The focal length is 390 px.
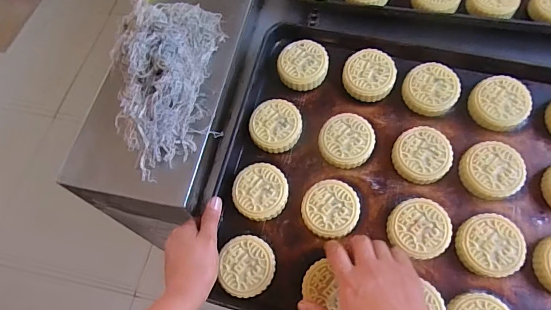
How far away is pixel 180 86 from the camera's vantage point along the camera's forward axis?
47.3 cm

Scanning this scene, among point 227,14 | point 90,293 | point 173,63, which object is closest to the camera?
point 173,63

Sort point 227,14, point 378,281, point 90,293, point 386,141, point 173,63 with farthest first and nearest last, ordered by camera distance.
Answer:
1. point 90,293
2. point 227,14
3. point 386,141
4. point 173,63
5. point 378,281

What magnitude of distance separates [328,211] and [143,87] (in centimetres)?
27.7

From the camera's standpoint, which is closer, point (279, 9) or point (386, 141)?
point (386, 141)

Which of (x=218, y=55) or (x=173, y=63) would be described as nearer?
(x=173, y=63)

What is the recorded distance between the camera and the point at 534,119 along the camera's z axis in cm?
51.5

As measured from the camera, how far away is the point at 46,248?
1.577 metres

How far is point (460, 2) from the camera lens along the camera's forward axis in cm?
60.3

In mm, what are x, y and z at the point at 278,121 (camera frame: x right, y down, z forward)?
(4, -45, 523)

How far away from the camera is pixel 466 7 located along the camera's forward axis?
0.609 metres

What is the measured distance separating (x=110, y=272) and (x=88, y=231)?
211 mm

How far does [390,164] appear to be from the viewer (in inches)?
20.34

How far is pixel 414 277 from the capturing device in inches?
14.95

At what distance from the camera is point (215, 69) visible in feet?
1.809

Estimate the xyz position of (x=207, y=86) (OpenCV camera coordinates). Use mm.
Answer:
(-94, -94, 533)

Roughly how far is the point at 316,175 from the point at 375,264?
0.545ft

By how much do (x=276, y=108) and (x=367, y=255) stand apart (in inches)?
9.21

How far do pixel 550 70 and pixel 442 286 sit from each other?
0.332 meters

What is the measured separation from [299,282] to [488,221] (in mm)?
236

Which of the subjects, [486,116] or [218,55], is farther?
[218,55]

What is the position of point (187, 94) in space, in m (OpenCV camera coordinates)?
(-0.111, -0.076, 0.485)

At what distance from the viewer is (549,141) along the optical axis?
50.2cm
